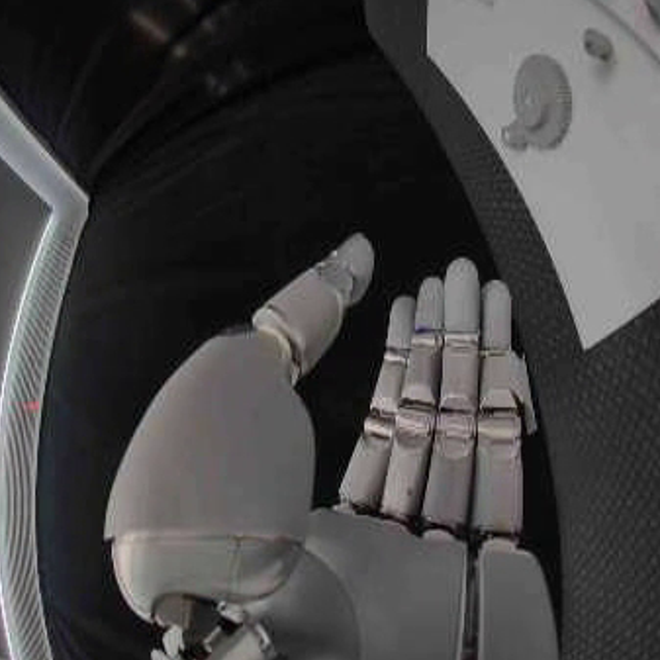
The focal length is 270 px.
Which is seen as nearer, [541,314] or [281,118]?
[541,314]

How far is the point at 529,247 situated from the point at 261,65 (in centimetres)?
136.3

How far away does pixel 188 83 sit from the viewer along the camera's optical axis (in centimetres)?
101.4

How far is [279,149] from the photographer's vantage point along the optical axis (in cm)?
93.3

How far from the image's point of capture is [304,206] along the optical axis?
830mm

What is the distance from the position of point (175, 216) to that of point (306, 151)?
1.865 ft

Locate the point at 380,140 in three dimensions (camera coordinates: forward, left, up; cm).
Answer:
(85.9, -18.0, 54.4)

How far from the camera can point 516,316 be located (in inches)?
10.62

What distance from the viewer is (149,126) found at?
3.555 ft

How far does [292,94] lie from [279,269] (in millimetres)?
741

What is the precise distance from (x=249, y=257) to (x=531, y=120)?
784 mm

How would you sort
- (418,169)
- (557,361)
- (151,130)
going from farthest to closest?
(151,130)
(418,169)
(557,361)

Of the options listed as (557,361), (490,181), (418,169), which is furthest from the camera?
(418,169)

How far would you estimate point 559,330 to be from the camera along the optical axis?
0.194 m

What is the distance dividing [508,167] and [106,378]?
49.09 inches

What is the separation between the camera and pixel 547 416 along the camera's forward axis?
0.225 m

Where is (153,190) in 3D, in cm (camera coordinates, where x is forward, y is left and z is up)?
(105.4, 83.4, 55.0)

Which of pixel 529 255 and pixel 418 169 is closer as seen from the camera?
pixel 529 255

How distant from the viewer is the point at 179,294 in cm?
83.7

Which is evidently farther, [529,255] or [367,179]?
[367,179]

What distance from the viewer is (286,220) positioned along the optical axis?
828mm

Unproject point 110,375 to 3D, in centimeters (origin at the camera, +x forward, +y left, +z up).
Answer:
(82.0, 85.5, -12.3)

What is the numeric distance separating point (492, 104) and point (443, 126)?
14.1 cm
